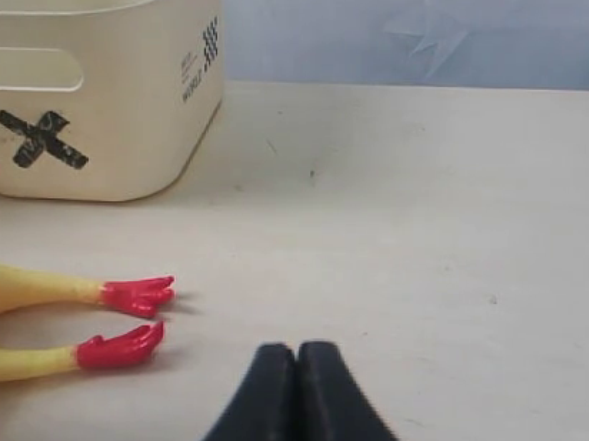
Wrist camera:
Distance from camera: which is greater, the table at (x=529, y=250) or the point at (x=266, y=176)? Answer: point at (x=266, y=176)
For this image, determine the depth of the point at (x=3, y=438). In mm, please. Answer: 340
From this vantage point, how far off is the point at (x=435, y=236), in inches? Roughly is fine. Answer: 18
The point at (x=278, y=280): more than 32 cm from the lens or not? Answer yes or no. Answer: yes
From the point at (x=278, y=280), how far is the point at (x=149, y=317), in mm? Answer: 80
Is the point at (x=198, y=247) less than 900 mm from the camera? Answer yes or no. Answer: yes
